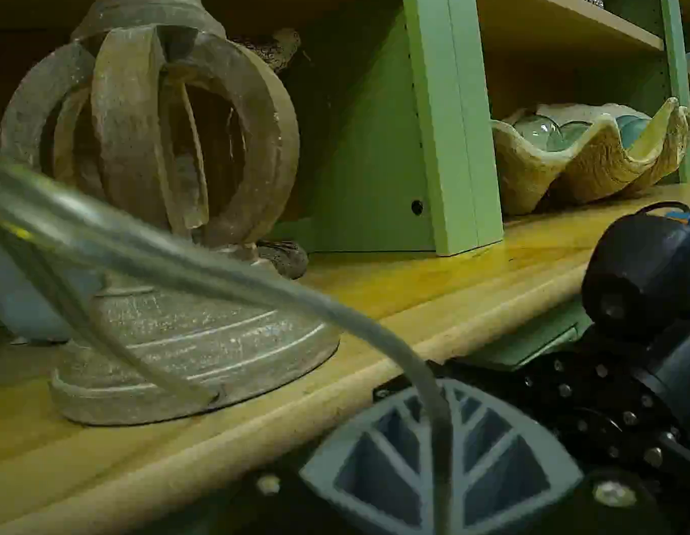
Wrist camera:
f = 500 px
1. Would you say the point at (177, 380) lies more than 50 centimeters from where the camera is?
no
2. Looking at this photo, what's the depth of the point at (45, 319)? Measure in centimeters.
about 34.9 centimeters
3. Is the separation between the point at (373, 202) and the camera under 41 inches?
yes
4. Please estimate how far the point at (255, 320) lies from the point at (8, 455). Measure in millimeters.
about 109 millimeters
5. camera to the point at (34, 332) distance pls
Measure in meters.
about 0.361 meters
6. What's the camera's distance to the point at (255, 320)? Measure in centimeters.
about 22.2 centimeters
